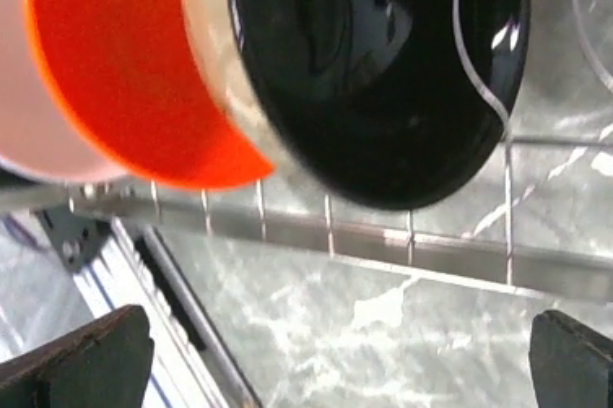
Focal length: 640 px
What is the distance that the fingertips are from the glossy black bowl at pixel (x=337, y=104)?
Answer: 5.8 cm from the fingertips.
